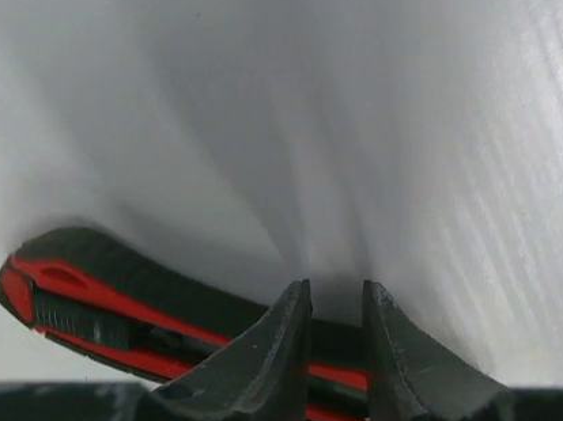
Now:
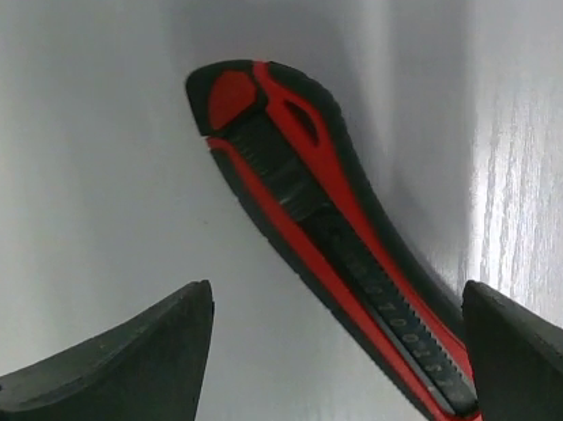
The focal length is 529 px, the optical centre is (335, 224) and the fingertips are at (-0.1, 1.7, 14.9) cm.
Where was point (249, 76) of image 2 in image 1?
[11, 268]
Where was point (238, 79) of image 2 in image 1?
[8, 274]
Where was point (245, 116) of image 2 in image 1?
[32, 296]
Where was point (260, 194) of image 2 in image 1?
[80, 342]
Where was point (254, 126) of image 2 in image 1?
[40, 300]
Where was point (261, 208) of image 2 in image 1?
[89, 350]
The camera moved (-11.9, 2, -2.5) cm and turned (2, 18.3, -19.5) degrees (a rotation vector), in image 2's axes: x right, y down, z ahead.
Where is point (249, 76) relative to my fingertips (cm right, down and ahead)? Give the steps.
In image 1: (11, 268)
Lens distortion: small
Corrected for the turn = (11, 268) rotated by (-2, -18.3, 19.5) degrees = (-285, 122)
Shift in x = -285 - 249 = -534 px
Pixels from centre = -285 - 335 = -620 px
Depth = (focal length · move right - pixels from centre · move ahead) / shift = (529 · (-11.9) - (-620) · (-2.5)) / (-534) = (-6295.1 - 1550) / (-534) = -7845.1 / (-534) = 14.7 cm
Right of the camera = (x - centre x) · depth / focal length = (249 - 335) · 14.7 / 529 = -2.4 cm
Down from the camera = (y - centre y) · depth / focal length = (76 - 224) · 14.7 / 529 = -4.1 cm
From the fingertips = (right, down, depth) - fingertips = (-2.4, -4.1, 14.7) - (-0.1, 1.7, 14.9) = (-2.3, -5.8, -0.2) cm
Is that point where the fingertips would close? no
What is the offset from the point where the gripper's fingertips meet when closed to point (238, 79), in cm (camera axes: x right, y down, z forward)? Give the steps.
In image 1: (8, 274)
Lens distortion: small
Corrected for the turn = (8, 274) rotated by (-2, -18.3, 19.5) degrees = (-293, 128)
Shift in x = -293 - 238 = -531 px
Pixels from centre = -293 - 335 = -628 px
Depth = (focal length · move right - pixels from centre · move ahead) / shift = (529 · (-11.9) - (-628) · (-2.5)) / (-531) = (-6295.1 - 1570) / (-531) = -7865.1 / (-531) = 14.8 cm
Right of the camera = (x - centre x) · depth / focal length = (238 - 335) · 14.8 / 529 = -2.7 cm
Down from the camera = (y - centre y) · depth / focal length = (79 - 224) · 14.8 / 529 = -4.1 cm
From the fingertips = (right, down, depth) - fingertips = (-2.7, -4.1, 14.8) - (-0.1, 1.7, 14.9) = (-2.6, -5.8, -0.1) cm
Is that point where the fingertips would close? no
